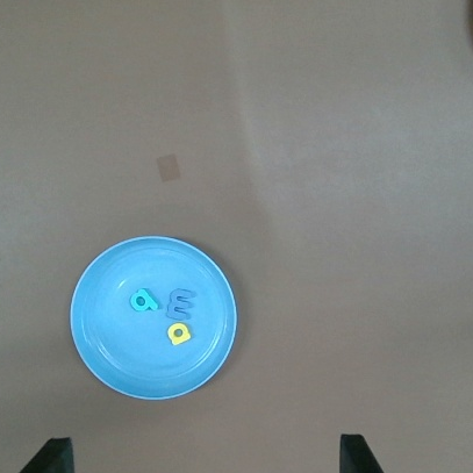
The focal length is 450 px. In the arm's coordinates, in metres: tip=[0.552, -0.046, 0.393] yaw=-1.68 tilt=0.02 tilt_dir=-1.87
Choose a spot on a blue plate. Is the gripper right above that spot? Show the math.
Blue plate: pixel (152, 305)
Where the gripper would land: (222, 296)
Offset right in the image: about -0.085 m
Offset up in the image: about -0.008 m
Image right, in the arm's axes = (cos(yaw), sin(yaw)) = (cos(-1.68), sin(-1.68)) = (-0.109, -0.994)
Image up, in the arm's axes = (-sin(yaw), cos(yaw)) = (0.994, -0.109)
Move = offset right * image right + offset up * image up = -0.085 * (-0.109, -0.994) + (-0.008) * (0.994, -0.109) = (0.001, 0.085) m
New position = tip + move = (0.552, -0.046) + (0.001, 0.085) = (0.553, 0.039) m
Distance to move = sqrt(0.001^2 + 0.085^2) = 0.085 m
Lined up (within 0.02 m)? 0.085 >= 0.02, so no
